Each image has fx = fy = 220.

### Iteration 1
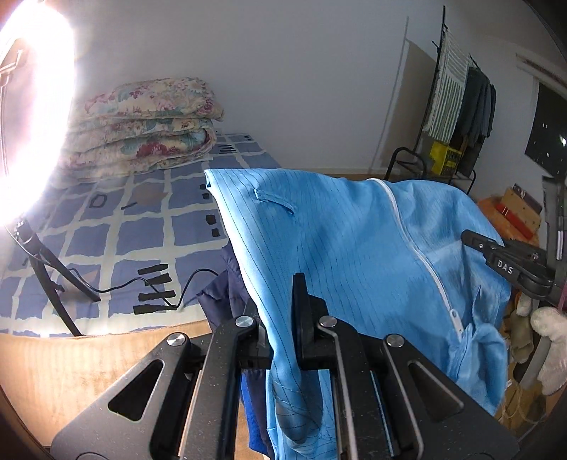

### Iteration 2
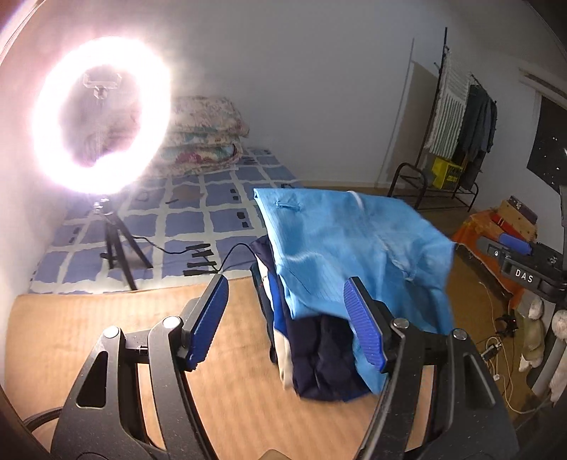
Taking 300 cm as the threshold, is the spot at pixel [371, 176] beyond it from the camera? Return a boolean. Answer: false
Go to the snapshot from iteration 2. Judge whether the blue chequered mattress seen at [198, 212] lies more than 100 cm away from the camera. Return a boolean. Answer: false
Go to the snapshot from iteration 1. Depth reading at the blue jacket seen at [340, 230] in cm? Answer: 19.6 cm
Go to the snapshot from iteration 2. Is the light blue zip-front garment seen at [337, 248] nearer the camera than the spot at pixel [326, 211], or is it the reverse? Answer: the light blue zip-front garment seen at [337, 248]
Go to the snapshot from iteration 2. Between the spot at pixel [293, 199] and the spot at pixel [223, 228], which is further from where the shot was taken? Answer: the spot at pixel [223, 228]
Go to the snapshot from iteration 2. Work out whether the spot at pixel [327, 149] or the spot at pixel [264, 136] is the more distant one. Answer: the spot at pixel [327, 149]
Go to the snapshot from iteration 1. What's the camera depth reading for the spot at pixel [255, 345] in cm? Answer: 7.5 cm
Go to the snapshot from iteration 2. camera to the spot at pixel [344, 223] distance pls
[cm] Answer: 35.9 cm
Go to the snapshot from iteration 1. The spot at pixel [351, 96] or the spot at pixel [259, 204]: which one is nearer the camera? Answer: the spot at pixel [259, 204]
